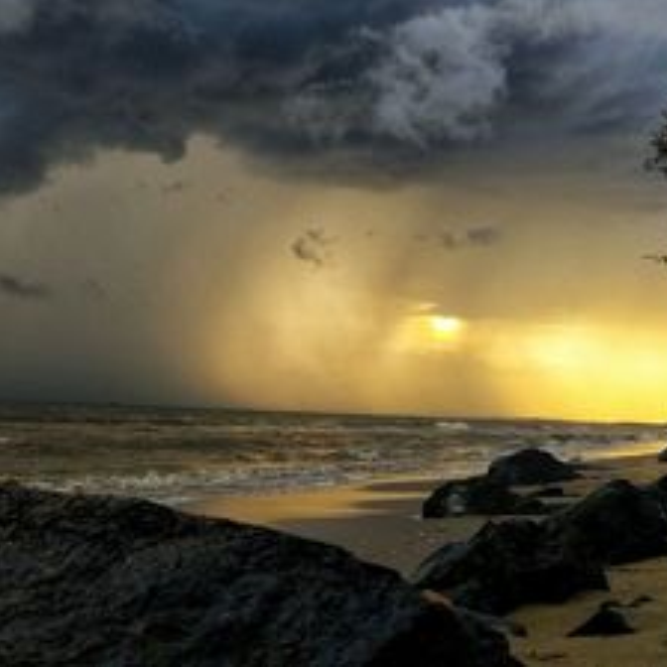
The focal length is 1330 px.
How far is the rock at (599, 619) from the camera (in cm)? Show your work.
Edge pixels: (568, 632), (635, 628)
Actual size: about 37.1 cm
Size in the image = sqrt((635 - 568)^2 + (632 - 628)^2) = 67 px
Distance = focal length * actual size / size in the image = 1330 * 37.1 / 67 = 736.5 cm
